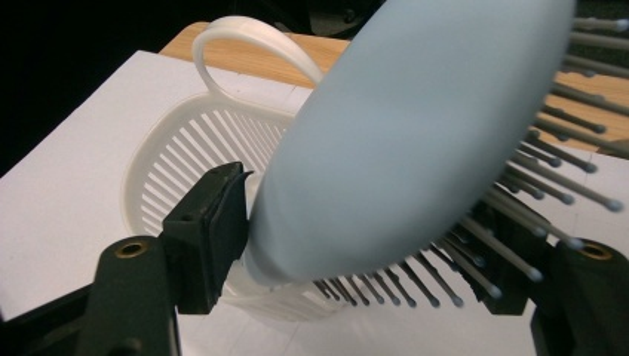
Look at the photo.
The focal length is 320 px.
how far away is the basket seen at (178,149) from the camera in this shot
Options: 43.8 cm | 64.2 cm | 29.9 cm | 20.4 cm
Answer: 20.4 cm
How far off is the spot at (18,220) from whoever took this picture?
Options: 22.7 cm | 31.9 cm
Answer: 31.9 cm
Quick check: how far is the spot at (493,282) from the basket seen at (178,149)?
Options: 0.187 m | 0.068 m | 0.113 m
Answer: 0.187 m
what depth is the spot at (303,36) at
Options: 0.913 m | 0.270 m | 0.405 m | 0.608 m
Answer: 0.405 m
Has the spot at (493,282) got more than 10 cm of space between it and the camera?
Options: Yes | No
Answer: No
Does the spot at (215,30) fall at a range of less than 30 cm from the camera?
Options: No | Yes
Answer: Yes
